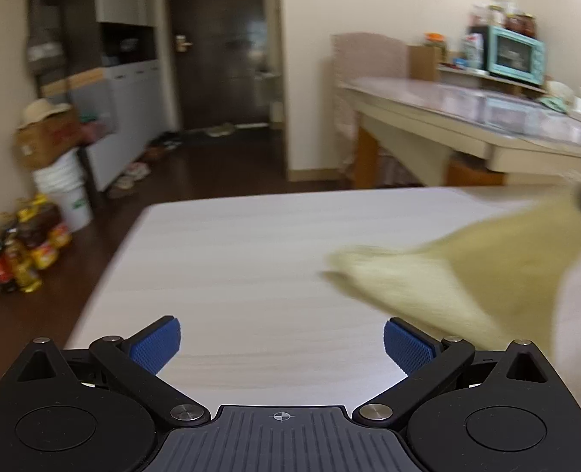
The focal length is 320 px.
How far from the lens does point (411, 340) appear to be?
4.40 inches

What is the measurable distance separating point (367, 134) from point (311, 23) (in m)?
1.00

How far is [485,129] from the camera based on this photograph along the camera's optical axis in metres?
0.40

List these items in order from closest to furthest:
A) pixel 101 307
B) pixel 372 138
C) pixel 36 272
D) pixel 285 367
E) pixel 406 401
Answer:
pixel 406 401 → pixel 285 367 → pixel 101 307 → pixel 372 138 → pixel 36 272

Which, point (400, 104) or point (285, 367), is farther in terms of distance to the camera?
point (400, 104)

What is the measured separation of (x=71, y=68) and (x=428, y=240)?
8.104 ft

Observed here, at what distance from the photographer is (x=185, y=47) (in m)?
2.79

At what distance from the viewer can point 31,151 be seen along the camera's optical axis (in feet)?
4.10

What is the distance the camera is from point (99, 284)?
1.24 m

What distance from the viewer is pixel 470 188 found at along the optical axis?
1.418 ft

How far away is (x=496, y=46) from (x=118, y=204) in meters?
2.53

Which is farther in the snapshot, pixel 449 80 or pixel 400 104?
pixel 449 80

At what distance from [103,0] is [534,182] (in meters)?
2.57

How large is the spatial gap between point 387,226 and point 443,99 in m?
0.47

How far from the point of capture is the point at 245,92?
3022 millimetres

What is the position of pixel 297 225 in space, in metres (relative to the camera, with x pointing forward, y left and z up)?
(0.351, -0.008, 0.012)

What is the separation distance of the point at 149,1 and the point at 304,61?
6.433 feet

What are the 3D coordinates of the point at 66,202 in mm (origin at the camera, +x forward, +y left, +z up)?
(1501, 1271, 198)

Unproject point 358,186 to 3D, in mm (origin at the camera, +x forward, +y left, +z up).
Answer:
(1128, -243, 178)

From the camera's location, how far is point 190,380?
0.19 metres

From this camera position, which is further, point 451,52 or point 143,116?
point 143,116

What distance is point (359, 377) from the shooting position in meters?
0.19

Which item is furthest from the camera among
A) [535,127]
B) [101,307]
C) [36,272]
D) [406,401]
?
[36,272]
